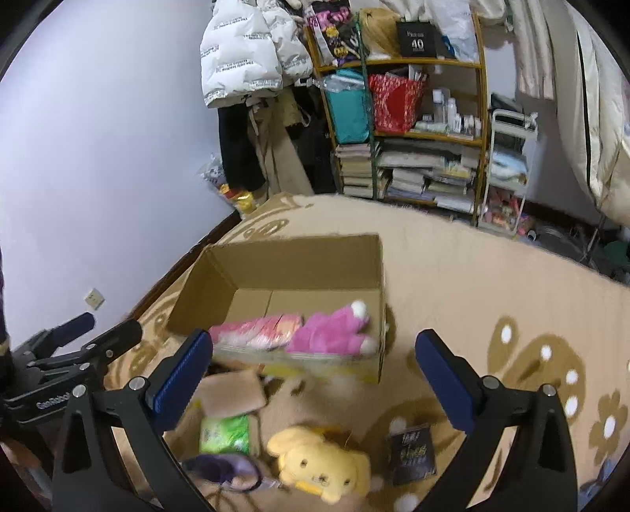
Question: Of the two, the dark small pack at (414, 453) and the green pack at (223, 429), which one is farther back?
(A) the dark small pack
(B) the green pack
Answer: (B)

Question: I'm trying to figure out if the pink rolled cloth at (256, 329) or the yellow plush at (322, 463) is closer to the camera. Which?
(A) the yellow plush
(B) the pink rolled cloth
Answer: (A)

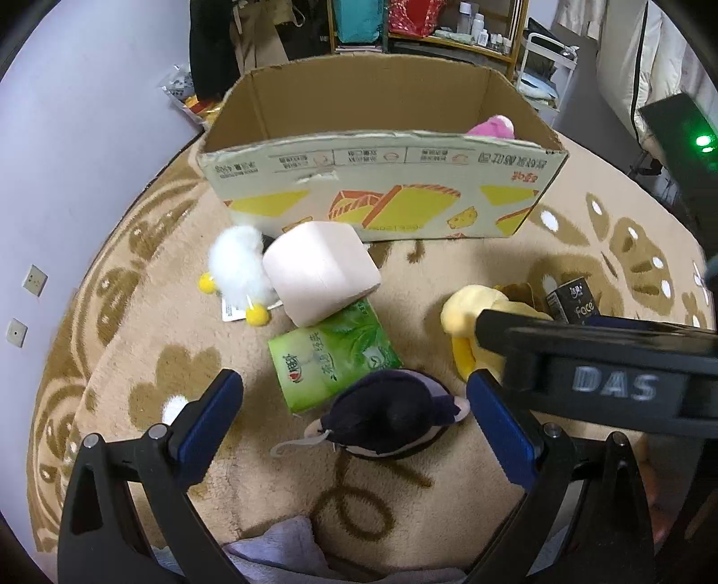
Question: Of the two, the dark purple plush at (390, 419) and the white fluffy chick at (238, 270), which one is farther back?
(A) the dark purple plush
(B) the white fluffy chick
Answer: (B)

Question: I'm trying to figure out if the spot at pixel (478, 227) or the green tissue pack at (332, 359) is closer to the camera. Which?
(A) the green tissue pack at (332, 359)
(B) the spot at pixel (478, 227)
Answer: (A)

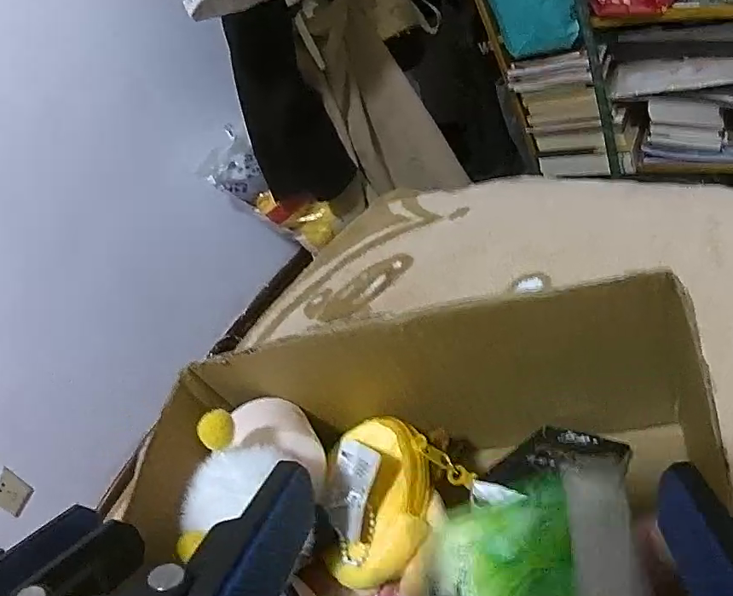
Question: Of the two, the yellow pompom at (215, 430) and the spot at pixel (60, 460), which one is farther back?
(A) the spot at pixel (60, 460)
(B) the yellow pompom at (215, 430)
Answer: (A)

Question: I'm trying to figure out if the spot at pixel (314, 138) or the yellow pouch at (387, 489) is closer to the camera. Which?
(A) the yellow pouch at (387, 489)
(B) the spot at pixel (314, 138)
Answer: (A)

